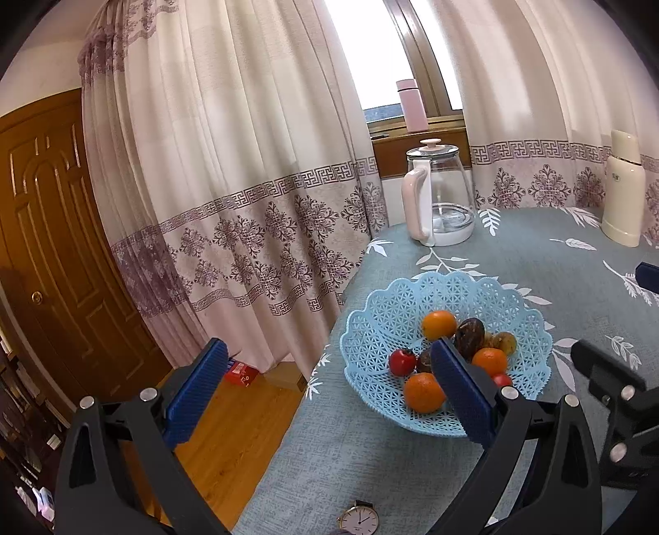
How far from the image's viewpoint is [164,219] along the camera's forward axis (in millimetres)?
927

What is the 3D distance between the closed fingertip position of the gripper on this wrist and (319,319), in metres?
0.774

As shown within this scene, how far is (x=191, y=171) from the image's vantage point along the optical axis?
794 millimetres

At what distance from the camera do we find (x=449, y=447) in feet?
0.521

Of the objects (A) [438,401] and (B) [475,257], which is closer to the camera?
(A) [438,401]

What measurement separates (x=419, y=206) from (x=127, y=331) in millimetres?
1701

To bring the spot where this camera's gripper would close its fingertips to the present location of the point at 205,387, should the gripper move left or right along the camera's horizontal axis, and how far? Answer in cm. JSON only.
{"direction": "left", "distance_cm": 4.7}

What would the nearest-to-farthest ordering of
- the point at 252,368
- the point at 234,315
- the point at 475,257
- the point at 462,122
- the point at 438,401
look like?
the point at 438,401, the point at 475,257, the point at 462,122, the point at 234,315, the point at 252,368

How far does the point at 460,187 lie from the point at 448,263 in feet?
0.584

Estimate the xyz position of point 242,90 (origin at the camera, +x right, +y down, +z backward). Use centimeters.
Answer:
(-26.3, -56.0, -61.3)

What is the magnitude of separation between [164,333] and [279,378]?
72.7cm

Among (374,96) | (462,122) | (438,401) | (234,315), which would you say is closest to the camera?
(438,401)

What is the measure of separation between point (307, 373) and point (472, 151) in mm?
1017

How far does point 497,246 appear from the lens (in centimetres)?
40.1

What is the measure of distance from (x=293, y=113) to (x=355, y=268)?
1.620ft

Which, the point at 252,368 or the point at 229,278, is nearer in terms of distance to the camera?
the point at 229,278

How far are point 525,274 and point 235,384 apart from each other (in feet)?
4.500

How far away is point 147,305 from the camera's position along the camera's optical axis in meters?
1.137

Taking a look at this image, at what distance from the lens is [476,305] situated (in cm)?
27.3

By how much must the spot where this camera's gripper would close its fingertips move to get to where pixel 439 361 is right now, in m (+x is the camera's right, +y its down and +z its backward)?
(0.049, 0.005, 0.032)

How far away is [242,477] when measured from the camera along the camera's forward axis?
0.729 meters

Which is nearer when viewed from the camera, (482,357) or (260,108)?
(482,357)

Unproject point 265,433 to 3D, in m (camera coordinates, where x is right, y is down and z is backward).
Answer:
(-0.271, 0.720, -0.923)

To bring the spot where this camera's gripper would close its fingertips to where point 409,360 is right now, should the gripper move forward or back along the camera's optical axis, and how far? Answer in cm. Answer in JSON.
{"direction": "forward", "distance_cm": 10.3}

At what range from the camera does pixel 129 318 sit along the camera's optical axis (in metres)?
1.230

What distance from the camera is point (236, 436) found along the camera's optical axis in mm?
928

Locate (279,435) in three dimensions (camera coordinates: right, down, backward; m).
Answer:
(-0.206, 0.710, -0.904)
